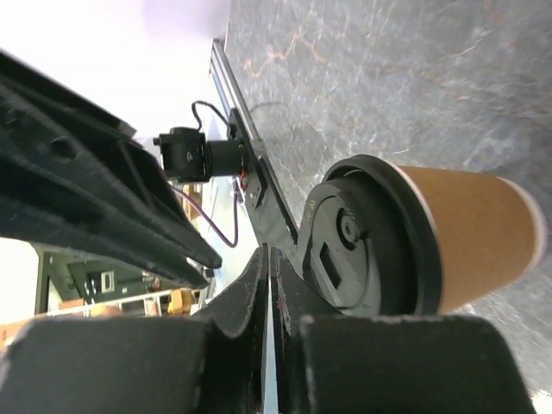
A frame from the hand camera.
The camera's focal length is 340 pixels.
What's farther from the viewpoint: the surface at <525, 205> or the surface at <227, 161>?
the surface at <227, 161>
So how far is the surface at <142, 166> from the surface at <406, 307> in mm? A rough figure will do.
149 millimetres
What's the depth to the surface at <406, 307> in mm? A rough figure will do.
128 millimetres
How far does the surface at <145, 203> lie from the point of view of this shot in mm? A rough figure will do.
149 millimetres
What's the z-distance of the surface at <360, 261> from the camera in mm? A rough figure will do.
134 millimetres
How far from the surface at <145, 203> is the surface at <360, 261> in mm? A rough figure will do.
95 millimetres
